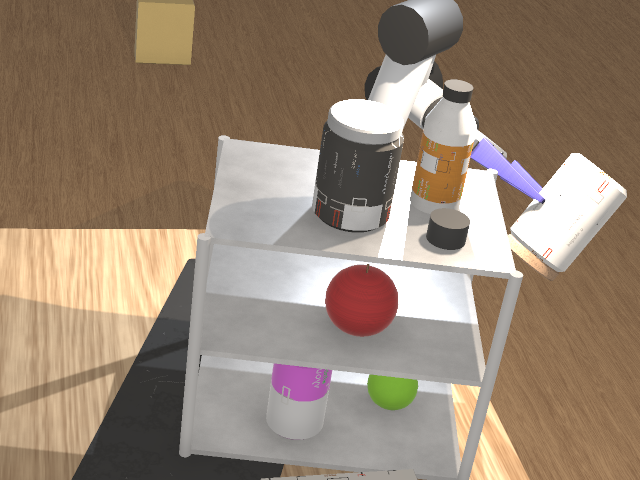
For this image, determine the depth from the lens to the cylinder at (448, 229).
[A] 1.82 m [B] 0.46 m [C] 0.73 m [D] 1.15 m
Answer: D
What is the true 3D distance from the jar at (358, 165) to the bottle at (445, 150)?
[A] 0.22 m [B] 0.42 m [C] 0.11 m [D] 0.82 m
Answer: C
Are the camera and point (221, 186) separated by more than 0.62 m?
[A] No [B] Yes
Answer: B
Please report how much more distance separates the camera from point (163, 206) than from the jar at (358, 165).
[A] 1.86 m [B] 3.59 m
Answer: A
